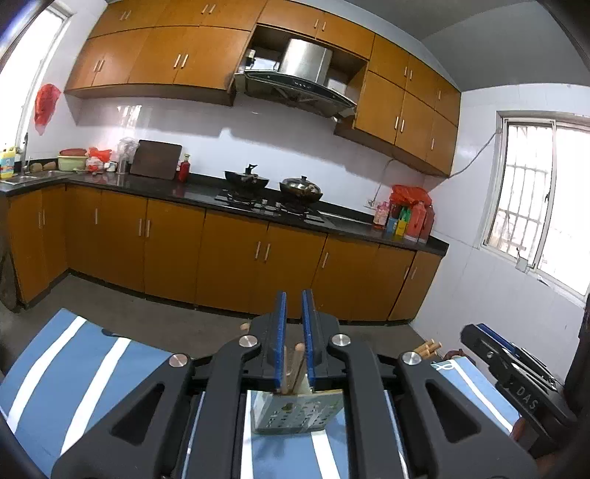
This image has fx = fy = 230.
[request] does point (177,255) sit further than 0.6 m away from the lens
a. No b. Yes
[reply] b. Yes
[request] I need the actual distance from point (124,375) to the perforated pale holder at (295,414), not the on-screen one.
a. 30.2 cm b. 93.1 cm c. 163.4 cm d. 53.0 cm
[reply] a. 30.2 cm
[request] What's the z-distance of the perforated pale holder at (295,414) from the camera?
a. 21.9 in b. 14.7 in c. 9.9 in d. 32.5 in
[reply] c. 9.9 in
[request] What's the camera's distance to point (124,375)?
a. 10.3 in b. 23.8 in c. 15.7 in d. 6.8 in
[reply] a. 10.3 in
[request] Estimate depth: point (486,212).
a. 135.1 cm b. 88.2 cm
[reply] a. 135.1 cm
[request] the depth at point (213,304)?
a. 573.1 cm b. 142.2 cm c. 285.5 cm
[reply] b. 142.2 cm
